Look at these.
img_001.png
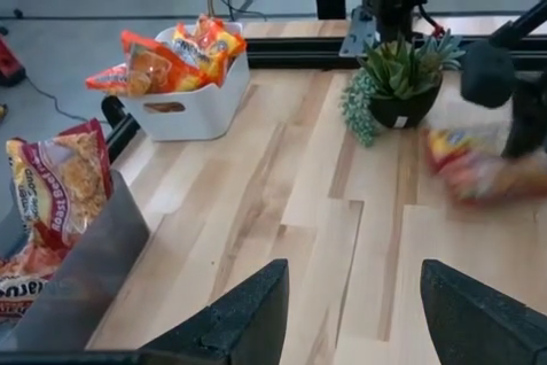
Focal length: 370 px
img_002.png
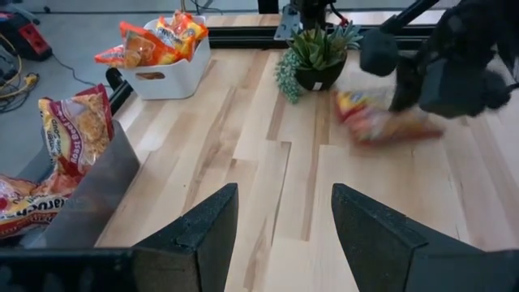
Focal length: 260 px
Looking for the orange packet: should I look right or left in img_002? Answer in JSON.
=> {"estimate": "left"}
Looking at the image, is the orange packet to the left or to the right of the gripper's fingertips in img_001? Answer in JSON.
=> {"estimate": "left"}
